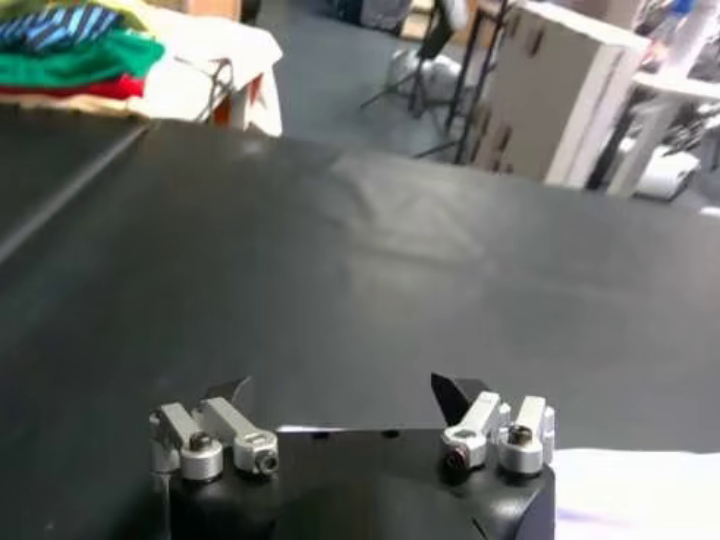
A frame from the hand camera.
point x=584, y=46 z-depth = 1.189 metres
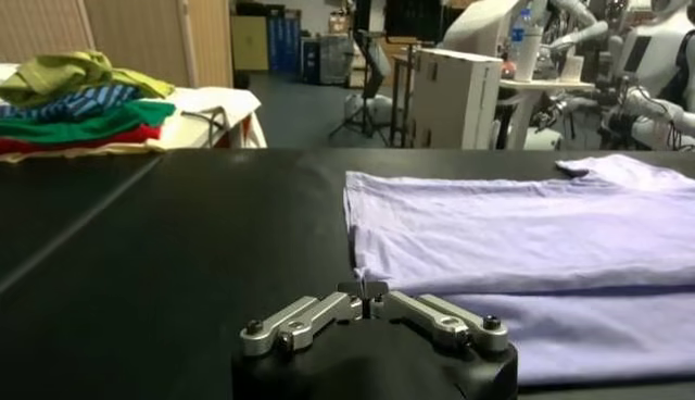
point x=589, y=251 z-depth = 0.343 metres
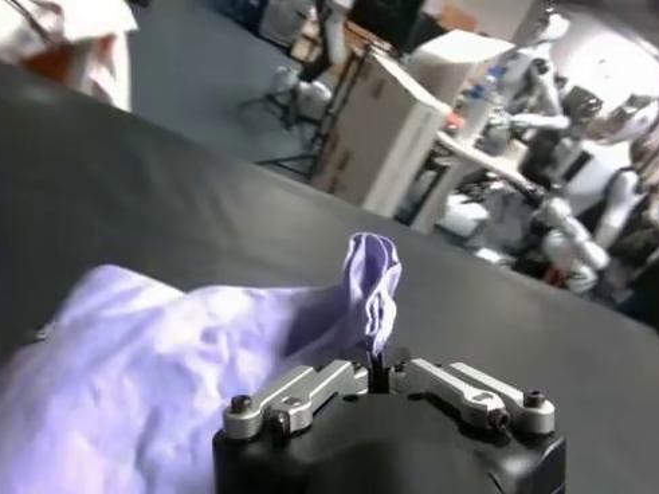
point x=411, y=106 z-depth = 1.264 metres
